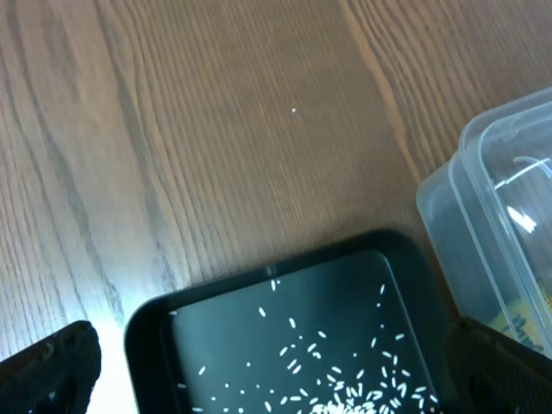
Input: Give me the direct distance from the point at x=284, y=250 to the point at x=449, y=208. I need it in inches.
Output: 4.4
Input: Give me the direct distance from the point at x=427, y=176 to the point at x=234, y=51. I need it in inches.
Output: 7.1
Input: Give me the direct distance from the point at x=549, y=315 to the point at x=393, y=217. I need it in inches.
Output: 4.8
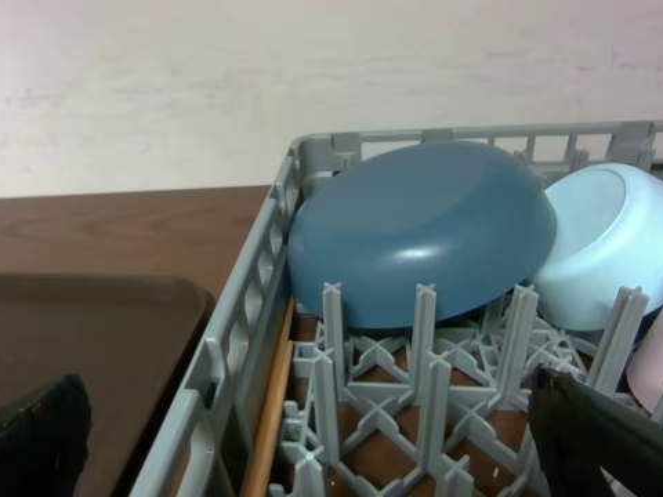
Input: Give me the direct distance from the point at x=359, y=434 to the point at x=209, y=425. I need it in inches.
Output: 4.1
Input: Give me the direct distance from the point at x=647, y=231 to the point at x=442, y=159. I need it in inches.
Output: 5.2
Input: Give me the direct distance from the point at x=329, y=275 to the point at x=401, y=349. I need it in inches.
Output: 3.2
